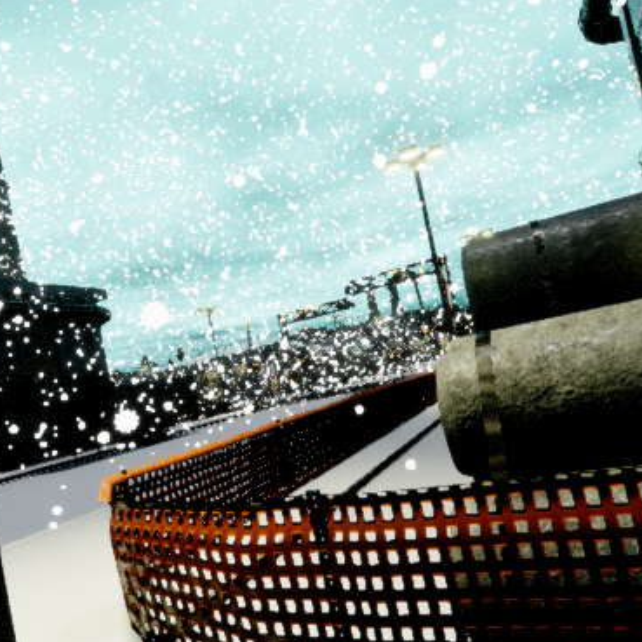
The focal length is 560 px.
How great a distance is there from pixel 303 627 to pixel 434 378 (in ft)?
56.7

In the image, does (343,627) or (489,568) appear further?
(343,627)

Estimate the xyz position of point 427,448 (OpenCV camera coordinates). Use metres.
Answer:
(2.08, 2.54, 10.84)

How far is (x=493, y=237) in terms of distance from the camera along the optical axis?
392 inches

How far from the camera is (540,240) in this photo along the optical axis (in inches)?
368

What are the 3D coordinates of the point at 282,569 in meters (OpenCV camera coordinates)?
(-0.19, 1.22, 2.63)

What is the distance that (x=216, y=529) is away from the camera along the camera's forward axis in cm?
299

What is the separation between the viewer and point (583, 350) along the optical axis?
3.31m

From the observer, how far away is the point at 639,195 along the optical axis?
919cm

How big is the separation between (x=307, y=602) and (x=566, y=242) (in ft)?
23.6

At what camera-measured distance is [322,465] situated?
946 cm

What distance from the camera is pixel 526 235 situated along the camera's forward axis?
9576 millimetres

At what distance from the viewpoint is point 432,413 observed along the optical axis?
51.3ft

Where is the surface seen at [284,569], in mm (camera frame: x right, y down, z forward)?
(-178, 1222, 2629)

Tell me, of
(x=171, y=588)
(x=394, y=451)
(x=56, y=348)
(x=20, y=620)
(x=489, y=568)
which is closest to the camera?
(x=489, y=568)

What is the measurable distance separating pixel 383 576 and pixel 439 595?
248 mm

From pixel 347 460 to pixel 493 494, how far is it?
8289 millimetres

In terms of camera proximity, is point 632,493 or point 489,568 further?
point 489,568

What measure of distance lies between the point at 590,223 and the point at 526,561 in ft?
26.8

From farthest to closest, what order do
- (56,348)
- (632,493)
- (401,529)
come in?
(56,348)
(401,529)
(632,493)

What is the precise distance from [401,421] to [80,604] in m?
10.3

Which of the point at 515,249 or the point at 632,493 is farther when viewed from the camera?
the point at 515,249

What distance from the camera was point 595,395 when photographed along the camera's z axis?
3198mm
